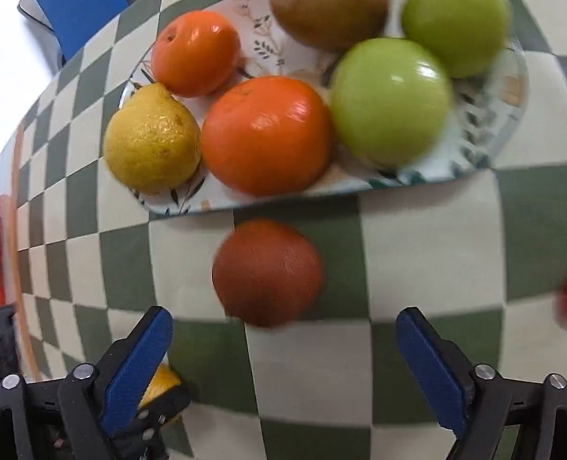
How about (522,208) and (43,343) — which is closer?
(522,208)

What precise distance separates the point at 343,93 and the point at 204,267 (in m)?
0.141

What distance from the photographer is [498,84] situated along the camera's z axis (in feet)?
0.349

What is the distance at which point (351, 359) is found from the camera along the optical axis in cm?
15.6

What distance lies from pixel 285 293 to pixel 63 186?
0.318 meters

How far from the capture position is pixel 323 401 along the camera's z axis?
0.161m

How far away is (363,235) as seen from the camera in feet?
0.509

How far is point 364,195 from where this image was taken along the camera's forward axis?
0.155 metres

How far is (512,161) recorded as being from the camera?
0.122m

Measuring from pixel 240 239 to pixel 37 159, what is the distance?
421 millimetres

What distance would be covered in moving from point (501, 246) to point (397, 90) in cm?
10.0

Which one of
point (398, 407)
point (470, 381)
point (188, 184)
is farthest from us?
point (188, 184)

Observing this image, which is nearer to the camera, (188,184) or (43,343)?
(188,184)

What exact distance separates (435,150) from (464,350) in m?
0.109

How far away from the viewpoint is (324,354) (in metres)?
0.162

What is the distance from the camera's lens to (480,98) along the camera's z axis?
0.382 feet

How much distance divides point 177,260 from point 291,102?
141 mm

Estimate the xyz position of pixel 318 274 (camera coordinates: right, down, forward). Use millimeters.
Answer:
(17, 22, 140)

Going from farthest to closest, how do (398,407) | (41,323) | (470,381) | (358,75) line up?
1. (41,323)
2. (398,407)
3. (358,75)
4. (470,381)

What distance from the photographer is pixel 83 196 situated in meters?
0.256

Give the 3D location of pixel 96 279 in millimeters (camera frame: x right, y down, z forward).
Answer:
(-184, 50, 245)

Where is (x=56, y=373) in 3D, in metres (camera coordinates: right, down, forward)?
(-0.347, 0.220, 0.307)
